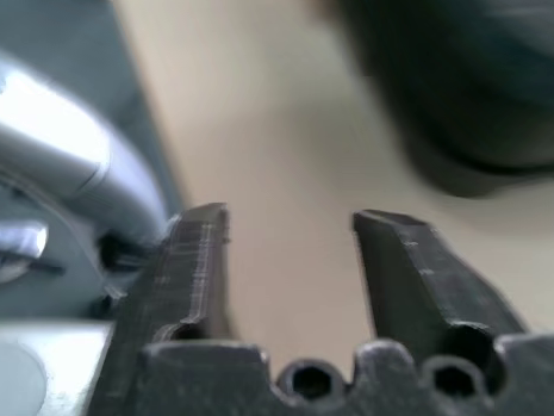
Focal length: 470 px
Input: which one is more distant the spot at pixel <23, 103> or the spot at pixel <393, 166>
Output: the spot at pixel <23, 103>
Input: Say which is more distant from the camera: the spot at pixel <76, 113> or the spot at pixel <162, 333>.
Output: the spot at pixel <76, 113>
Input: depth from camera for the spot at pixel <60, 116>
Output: 0.412 m
